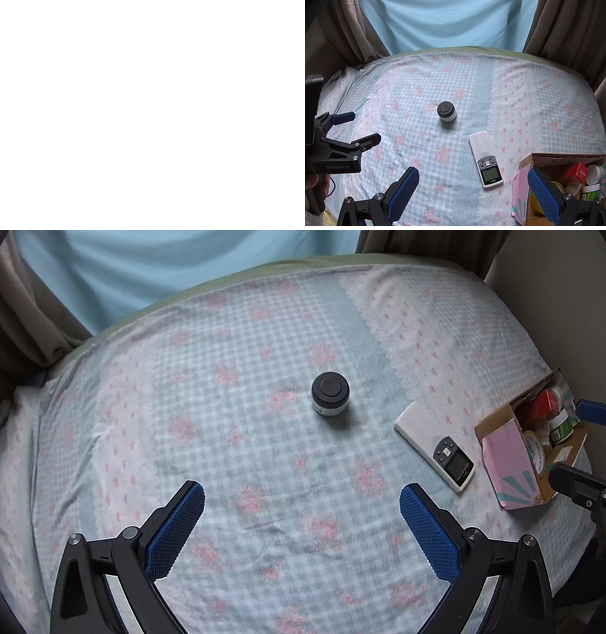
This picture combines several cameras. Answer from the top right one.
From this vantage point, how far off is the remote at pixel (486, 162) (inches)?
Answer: about 13.4 inches
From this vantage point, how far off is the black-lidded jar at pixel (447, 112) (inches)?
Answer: about 14.2 inches
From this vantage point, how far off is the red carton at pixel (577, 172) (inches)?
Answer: about 9.0 inches
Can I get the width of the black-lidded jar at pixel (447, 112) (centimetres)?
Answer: about 5.4 centimetres
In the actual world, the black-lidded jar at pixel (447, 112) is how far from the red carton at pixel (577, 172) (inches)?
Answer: about 15.7 inches
